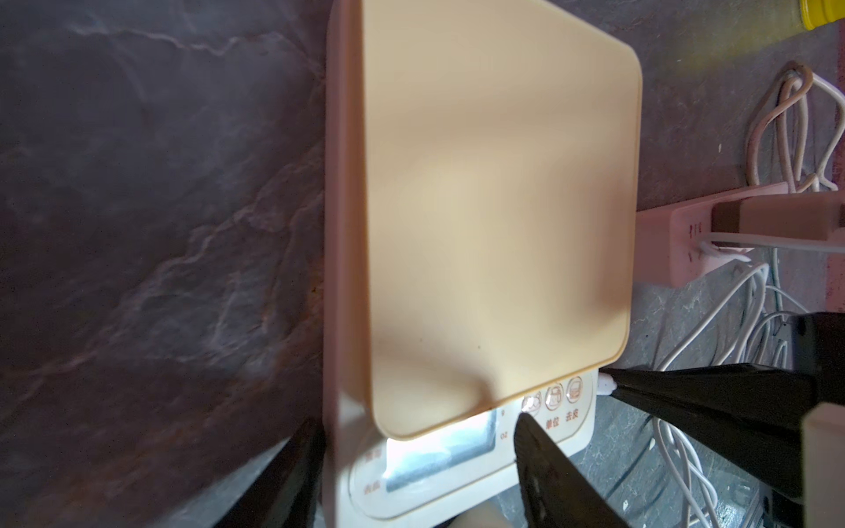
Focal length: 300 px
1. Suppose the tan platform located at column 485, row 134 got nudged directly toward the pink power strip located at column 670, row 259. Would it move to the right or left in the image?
right
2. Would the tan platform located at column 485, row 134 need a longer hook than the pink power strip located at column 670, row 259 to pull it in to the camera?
no
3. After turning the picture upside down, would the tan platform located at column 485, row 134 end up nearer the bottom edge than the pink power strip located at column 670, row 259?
yes
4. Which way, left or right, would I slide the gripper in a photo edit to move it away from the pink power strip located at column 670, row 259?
left
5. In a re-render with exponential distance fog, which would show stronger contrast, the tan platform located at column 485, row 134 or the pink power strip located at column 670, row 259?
the tan platform
